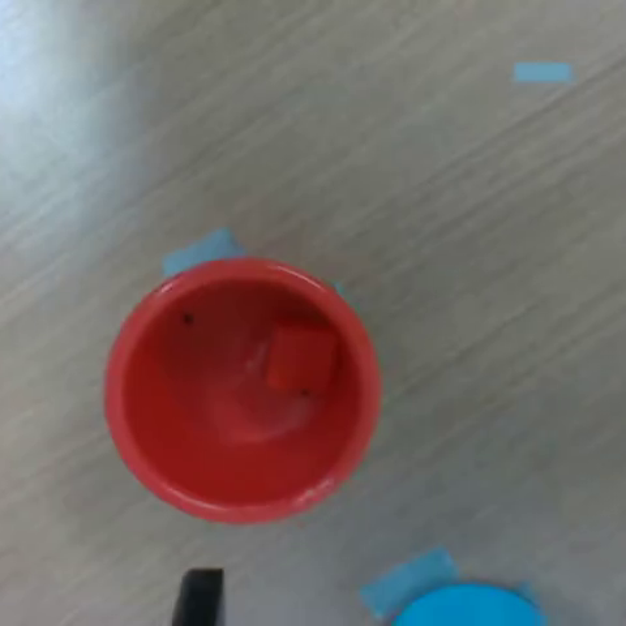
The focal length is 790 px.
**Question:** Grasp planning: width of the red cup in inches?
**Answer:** To grasp the red cup, the gripper must open about 3.7 in.

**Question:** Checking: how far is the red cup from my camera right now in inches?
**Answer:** From the viewpoint of this photo, the red cup is 13.6 in away.

